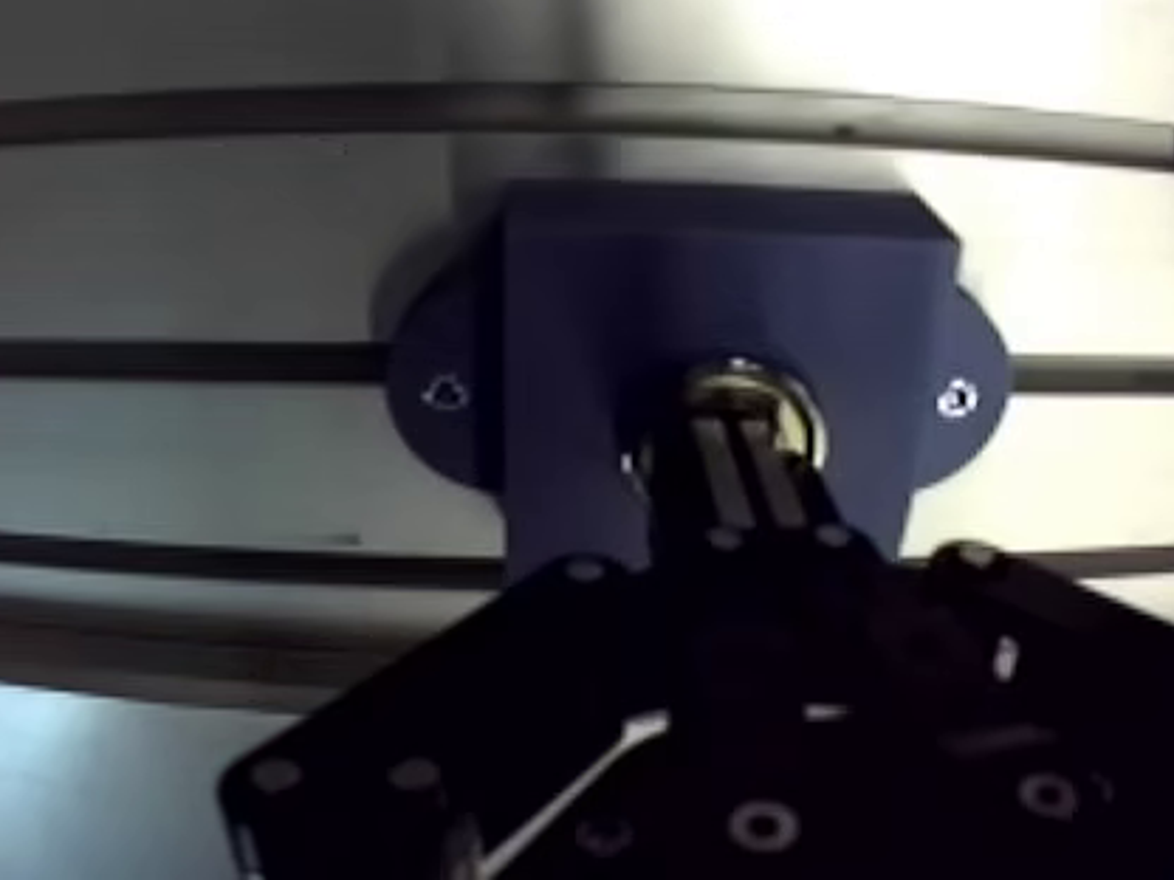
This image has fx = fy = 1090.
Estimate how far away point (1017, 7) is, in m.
0.171
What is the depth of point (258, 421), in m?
0.212
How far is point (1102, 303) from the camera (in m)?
0.197
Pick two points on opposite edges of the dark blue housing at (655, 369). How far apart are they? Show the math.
Actual size ≈ 11.7 cm
Edge pixels: (388, 390), (1004, 343)
Apparent size = √((1004 − 388)² + (390 − 343)²) = 618 px
